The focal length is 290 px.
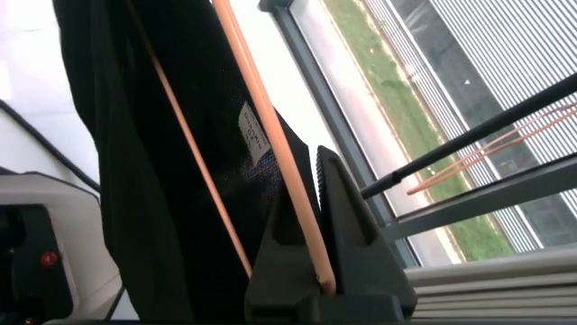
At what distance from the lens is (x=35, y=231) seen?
615 mm

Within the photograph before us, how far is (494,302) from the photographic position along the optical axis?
0.925 m

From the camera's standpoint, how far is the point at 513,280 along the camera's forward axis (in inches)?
34.30

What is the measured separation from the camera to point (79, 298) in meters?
0.597

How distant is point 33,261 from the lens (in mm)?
595

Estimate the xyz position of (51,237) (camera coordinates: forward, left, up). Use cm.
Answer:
(62.3, 50.8, -16.4)

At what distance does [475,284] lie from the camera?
0.950 m

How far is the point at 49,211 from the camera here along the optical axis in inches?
25.25

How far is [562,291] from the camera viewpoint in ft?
2.615

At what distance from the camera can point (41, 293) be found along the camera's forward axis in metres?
0.579

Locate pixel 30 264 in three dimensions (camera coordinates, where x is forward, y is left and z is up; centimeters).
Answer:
(59.1, 52.7, -20.9)
